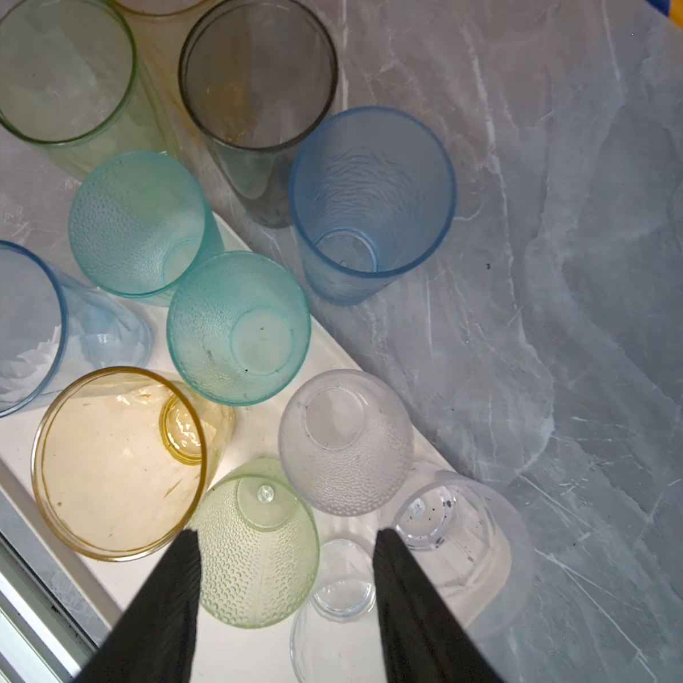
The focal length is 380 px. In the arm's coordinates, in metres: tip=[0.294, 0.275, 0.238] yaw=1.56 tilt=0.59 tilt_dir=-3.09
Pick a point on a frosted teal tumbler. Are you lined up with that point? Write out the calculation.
Frosted teal tumbler: at (239, 311)
Where the gripper would land: (297, 453)
Gap right in the image ≈ -0.031 m
Gap up in the image ≈ 0.073 m
Image right, in the arm's axes = (cos(yaw), sin(yaw)) = (cos(1.56), sin(1.56)) = (0.011, 1.000)
Image up, in the arm's axes = (-sin(yaw), cos(yaw)) = (-1.000, 0.011)
Move = gap right · image right + gap up · image up = -0.031 · (0.011, 1.000) + 0.073 · (-1.000, 0.011) = (-0.073, -0.030) m
New position = tip + move = (0.294, 0.275) + (-0.073, -0.030) = (0.221, 0.245) m
Length of the move = √((-0.073)² + (-0.030)²) = 0.079 m
Lined up (within 0.02 m)? 0.079 ≥ 0.02, so no
